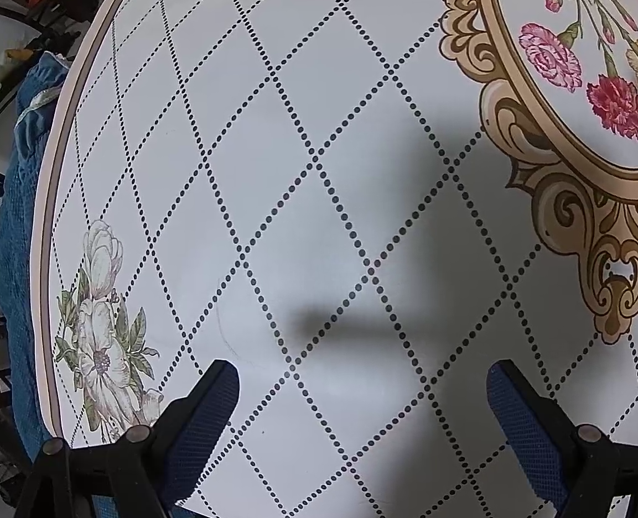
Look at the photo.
**Question:** What is the direct line distance between the spot at pixel (581,19) and the spot at pixel (525,148)? Measure in inches.
**Answer:** 5 in

**Question:** please estimate depth for the spot at pixel (296,314)
Measure in inches.
**Answer:** 7 in

**Question:** Estimate the camera's range to the spot at pixel (608,86). Measure in inches.
**Answer:** 5 in

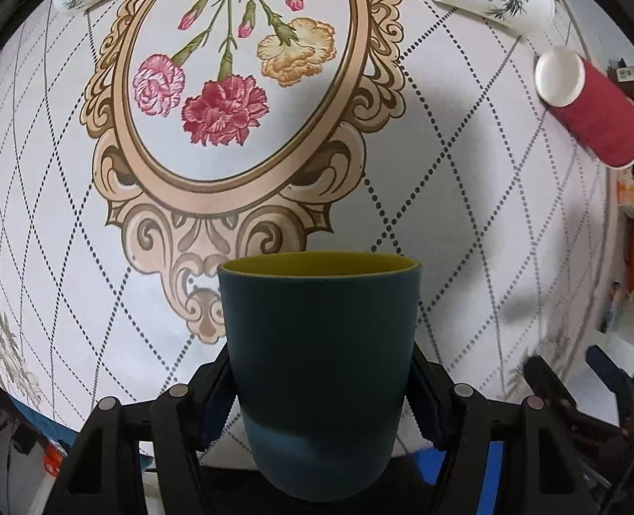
**Question:** What is the direct line distance between the spot at pixel (486,344) and the spot at pixel (382,340)? Measure in inches.
**Answer:** 6 in

**Question:** please estimate depth for the spot at pixel (224,82)
Measure in inches.
**Answer:** 5 in

**Question:** Estimate the camera's range to the spot at pixel (480,352). Measure in inches.
**Answer:** 7 in

